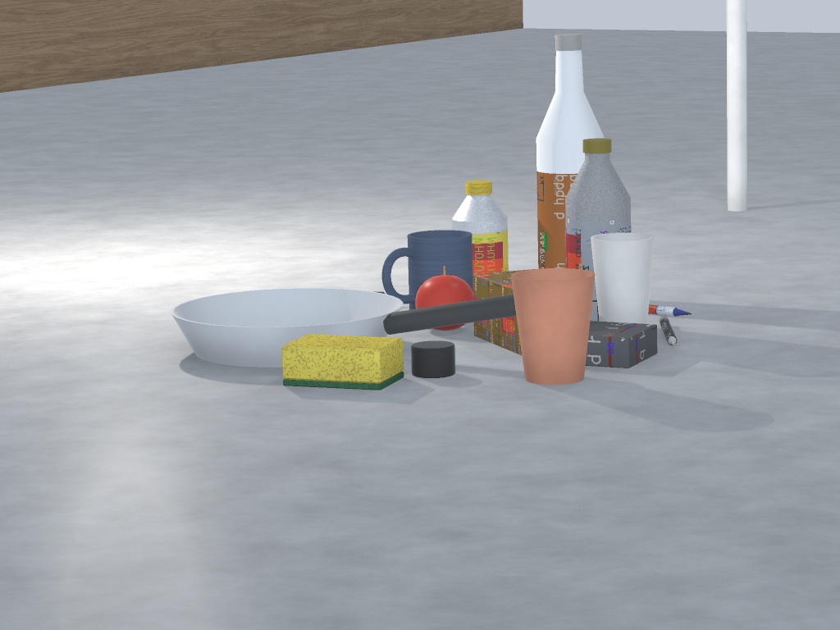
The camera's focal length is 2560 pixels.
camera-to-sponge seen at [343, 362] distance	244 cm.
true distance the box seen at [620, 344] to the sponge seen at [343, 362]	28 cm.
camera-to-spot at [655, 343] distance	257 cm.
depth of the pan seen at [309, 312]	274 cm.
